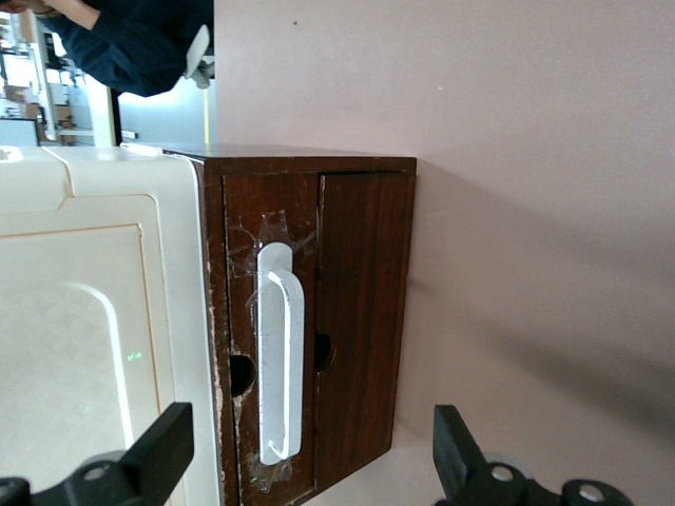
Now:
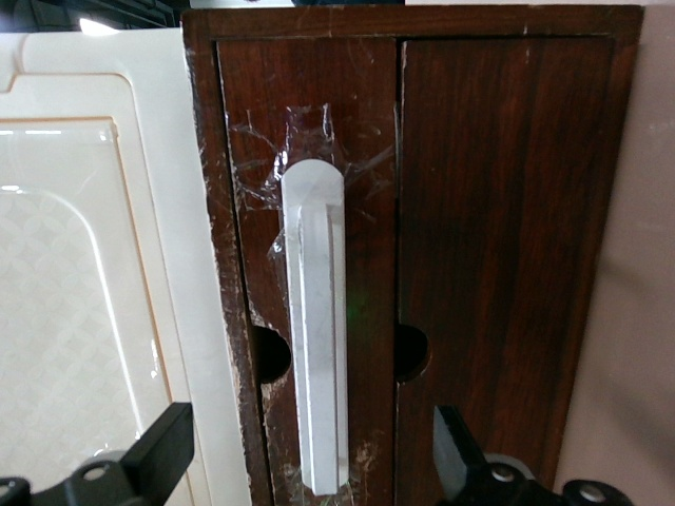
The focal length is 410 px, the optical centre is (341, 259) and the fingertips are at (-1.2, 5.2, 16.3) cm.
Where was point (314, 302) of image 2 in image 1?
[294, 327]
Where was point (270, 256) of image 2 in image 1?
[247, 306]
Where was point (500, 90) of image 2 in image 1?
[365, 198]
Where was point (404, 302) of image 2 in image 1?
[321, 320]
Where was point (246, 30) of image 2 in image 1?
[241, 169]
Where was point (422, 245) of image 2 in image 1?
[330, 284]
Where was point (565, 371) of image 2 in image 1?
[397, 342]
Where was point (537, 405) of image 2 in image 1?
[386, 366]
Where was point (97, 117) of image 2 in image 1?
[127, 224]
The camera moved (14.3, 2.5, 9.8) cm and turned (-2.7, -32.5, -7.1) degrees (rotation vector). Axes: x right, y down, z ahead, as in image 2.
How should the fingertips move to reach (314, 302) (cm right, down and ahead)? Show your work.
In image 1: (294, 327)
Lens distortion: small
With the camera's turn undone = (294, 327) rotated by (2.7, 32.5, 7.1) degrees = (531, 321)
Disparity in x = 531 - 314 = 217 px
Pixels from centre = 531 - 341 = 190 px
Depth = (focal length * move right - pixels from centre * move ahead) / disparity = (410 * 14.3 - 190 * 9.8) / 217 = (5863 - 1862) / 217 = 4001 / 217 = 18.4 cm
Right of the camera = (x - centre x) * depth / focal length = (314 - 341) * 18.4 / 410 = -1.2 cm
Down from the camera = (y - centre y) * depth / focal length = (302 - 259) * 18.4 / 410 = 1.9 cm
Offset = (right, down, depth) - fingertips = (-1.2, 1.9, 18.4) - (-1.2, 5.2, 16.3) = (0.0, -3.3, 2.1) cm
Between the fingers? no
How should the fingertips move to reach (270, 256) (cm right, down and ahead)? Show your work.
In image 1: (247, 306)
Lens distortion: small
With the camera's turn undone = (247, 306) rotated by (2.7, 32.5, 7.1) degrees = (482, 290)
Disparity in x = 482 - 270 = 212 px
Pixels from centre = 482 - 341 = 141 px
Depth = (focal length * move right - pixels from centre * move ahead) / disparity = (410 * 14.3 - 141 * 9.8) / 212 = (5863 - 1381.8) / 212 = 4481.2 / 212 = 21.1 cm
Right of the camera = (x - centre x) * depth / focal length = (270 - 341) * 21.1 / 410 = -3.7 cm
Down from the camera = (y - centre y) * depth / focal length = (256 - 259) * 21.1 / 410 = -0.2 cm
Offset = (right, down, depth) - fingertips = (-3.7, -0.2, 21.1) - (-1.2, 5.2, 16.3) = (-2.5, -5.4, 4.8) cm
Between the fingers? no
